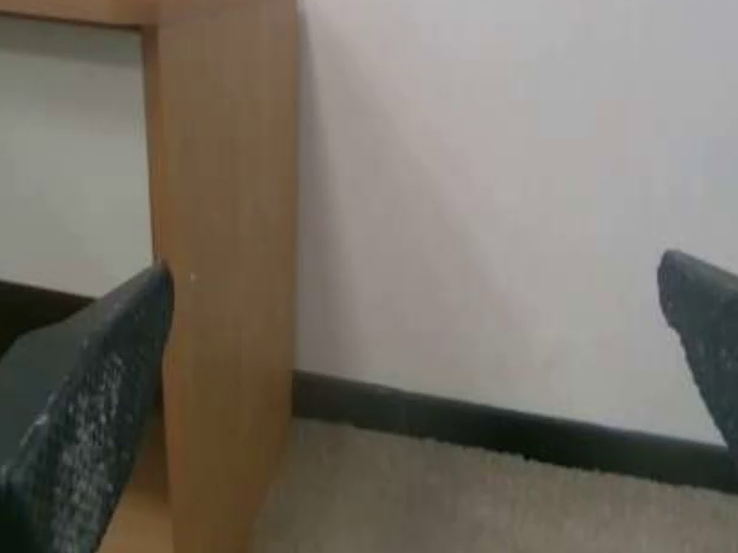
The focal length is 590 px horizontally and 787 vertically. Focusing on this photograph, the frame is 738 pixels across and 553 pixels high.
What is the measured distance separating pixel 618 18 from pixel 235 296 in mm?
459

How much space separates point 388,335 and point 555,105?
300 mm

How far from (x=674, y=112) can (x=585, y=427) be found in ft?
1.04

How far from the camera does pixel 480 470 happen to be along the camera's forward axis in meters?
0.77

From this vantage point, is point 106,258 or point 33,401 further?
point 106,258

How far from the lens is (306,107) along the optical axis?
0.70 metres

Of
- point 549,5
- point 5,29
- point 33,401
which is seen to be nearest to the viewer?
point 33,401

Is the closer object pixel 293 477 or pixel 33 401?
pixel 33 401

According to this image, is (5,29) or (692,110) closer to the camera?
(5,29)

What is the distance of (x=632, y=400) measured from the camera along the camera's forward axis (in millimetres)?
758

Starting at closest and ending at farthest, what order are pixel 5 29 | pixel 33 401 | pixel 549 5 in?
1. pixel 33 401
2. pixel 5 29
3. pixel 549 5

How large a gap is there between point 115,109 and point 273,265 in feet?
0.96

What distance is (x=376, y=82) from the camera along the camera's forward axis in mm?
681

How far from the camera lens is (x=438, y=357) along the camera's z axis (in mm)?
777

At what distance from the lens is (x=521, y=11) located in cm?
63.7

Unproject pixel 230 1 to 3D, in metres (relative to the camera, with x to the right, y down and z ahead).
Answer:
(-0.114, -0.169, 0.476)

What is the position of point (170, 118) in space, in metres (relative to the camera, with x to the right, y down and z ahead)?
(-0.135, -0.081, 0.394)

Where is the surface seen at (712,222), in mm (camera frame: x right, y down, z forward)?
(398, -47, 677)

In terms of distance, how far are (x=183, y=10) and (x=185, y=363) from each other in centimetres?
19.8

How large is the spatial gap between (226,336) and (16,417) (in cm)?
46.4

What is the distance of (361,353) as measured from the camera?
2.605 feet

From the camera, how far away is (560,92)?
65.6 cm

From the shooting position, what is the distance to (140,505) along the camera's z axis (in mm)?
600
